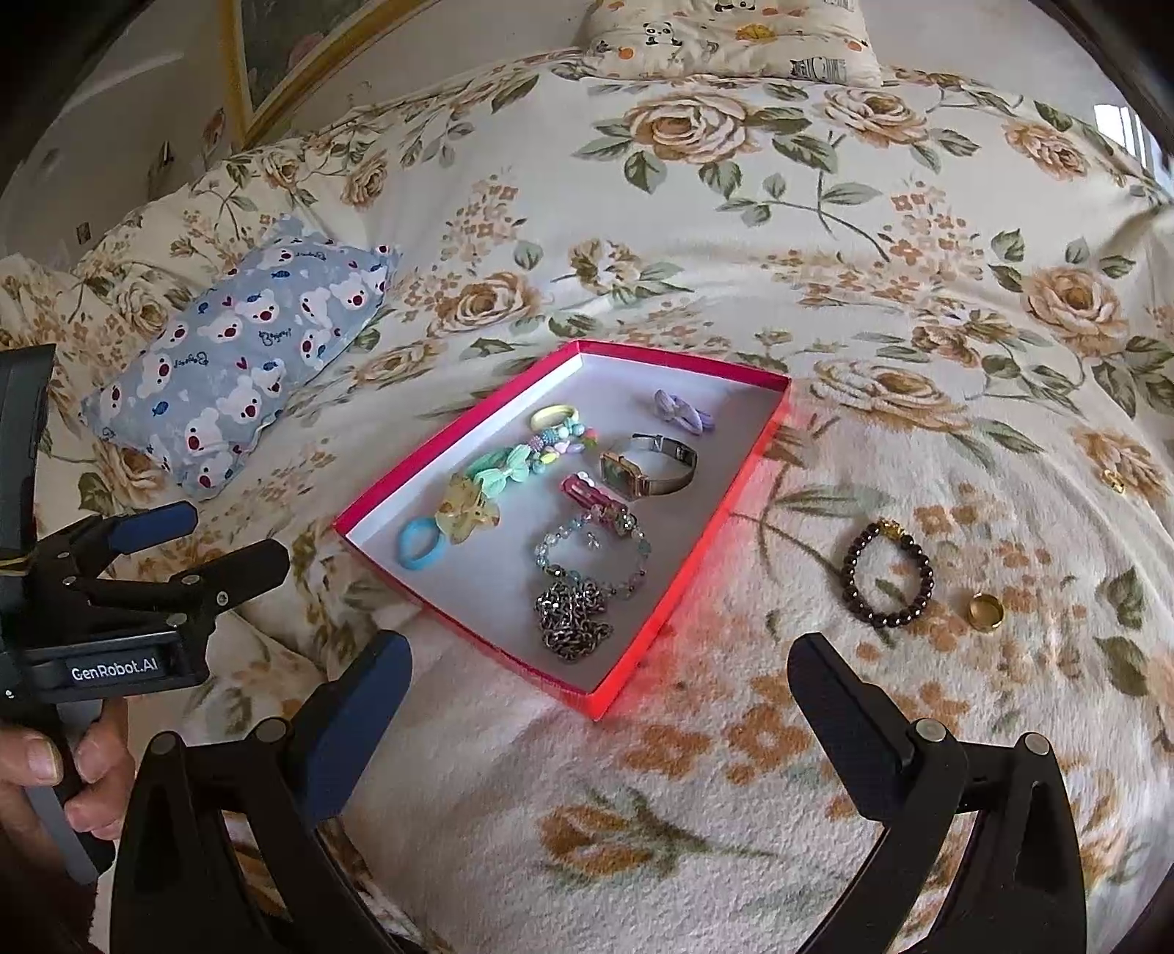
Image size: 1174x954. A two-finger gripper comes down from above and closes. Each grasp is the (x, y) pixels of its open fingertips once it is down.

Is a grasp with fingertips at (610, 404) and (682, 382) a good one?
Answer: No

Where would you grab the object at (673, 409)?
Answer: [[635, 407], [729, 433]]

